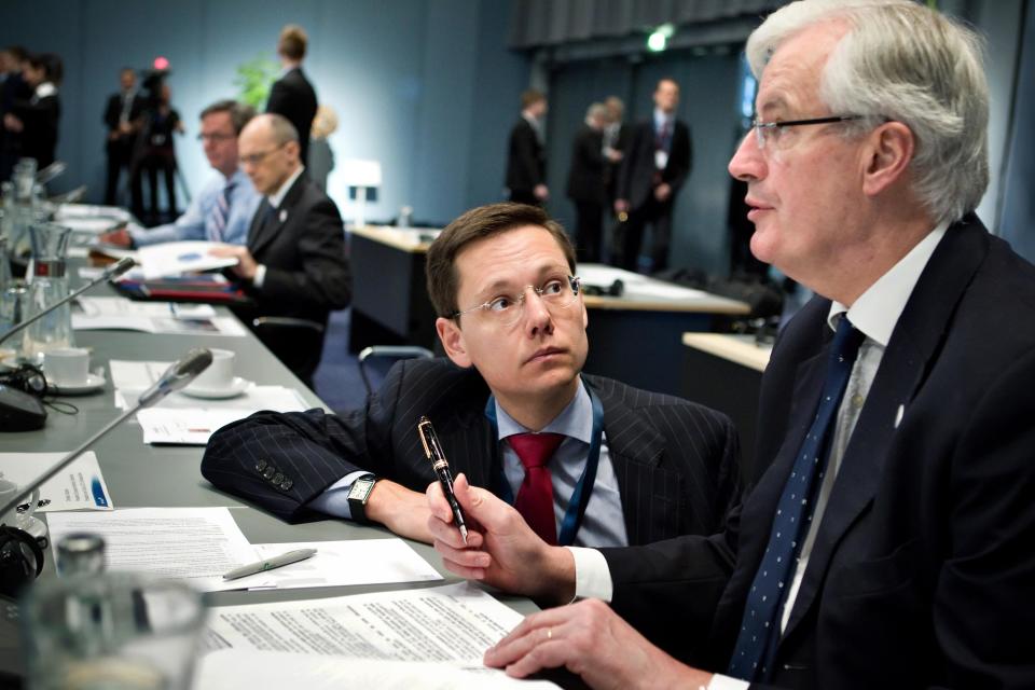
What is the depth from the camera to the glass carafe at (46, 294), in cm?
263.1
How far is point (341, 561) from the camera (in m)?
1.484
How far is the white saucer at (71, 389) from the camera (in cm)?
239.3
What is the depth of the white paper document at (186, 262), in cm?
412.9
